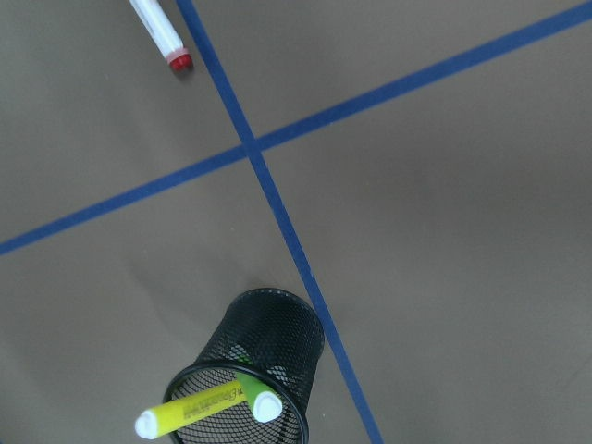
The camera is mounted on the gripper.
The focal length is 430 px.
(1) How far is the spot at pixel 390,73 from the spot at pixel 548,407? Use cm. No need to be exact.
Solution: 27 centimetres.
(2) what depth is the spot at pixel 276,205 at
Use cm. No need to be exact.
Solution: 31 centimetres.
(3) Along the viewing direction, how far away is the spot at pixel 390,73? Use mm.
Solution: 264 millimetres.
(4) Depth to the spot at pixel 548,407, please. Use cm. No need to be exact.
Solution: 31 centimetres.
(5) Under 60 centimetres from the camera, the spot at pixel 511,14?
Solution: Yes.
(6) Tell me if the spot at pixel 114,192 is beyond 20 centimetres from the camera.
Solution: Yes.
